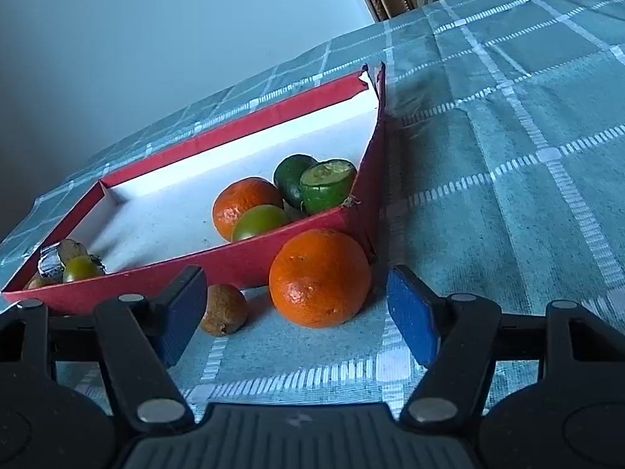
If the large orange seen at (321, 272) had been mistakenly moved to exactly where the small brown fruit seen at (225, 317) is, which way would it need to go back in the image, left or right?
=> Right
Does the left half of the photo contain less or more of the box seen at (146, 219) than the right half?
=> More
Would a gripper moving from the small brown fruit seen at (225, 317) to the large orange seen at (321, 272) need to go leftward in the frame?
=> No
